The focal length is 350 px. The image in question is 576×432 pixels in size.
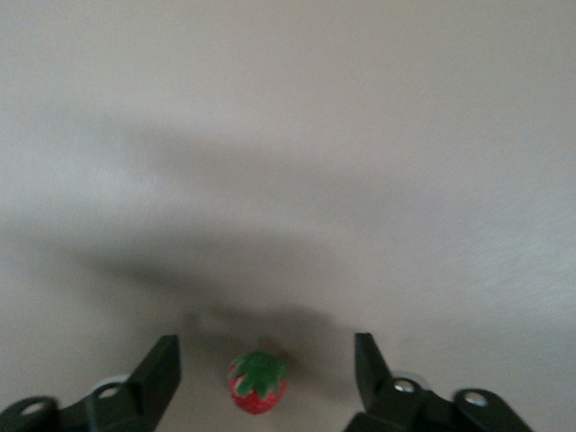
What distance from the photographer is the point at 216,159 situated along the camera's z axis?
22.0 cm

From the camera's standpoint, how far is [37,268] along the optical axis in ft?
0.77

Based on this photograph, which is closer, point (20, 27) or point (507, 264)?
point (507, 264)

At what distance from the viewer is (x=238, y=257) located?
0.689 ft

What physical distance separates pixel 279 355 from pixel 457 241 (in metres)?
0.12

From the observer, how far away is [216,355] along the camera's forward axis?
0.21 meters

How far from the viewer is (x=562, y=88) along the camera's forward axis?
18.7cm

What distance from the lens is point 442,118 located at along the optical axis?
0.645ft

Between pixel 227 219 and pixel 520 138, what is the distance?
17.2 centimetres

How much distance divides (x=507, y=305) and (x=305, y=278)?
10.7cm

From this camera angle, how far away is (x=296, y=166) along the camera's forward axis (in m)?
0.21

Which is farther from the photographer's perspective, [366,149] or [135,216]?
[135,216]

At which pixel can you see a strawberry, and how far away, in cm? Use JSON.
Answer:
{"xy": [257, 382], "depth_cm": 17.6}

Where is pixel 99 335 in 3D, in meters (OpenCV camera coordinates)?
(-0.123, 0.076, 0.222)

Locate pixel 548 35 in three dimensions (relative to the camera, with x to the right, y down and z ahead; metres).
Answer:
(0.143, -0.101, 0.191)

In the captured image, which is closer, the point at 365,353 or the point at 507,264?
the point at 365,353

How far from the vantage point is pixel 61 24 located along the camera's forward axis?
0.832 ft

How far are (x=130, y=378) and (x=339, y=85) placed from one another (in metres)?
0.18
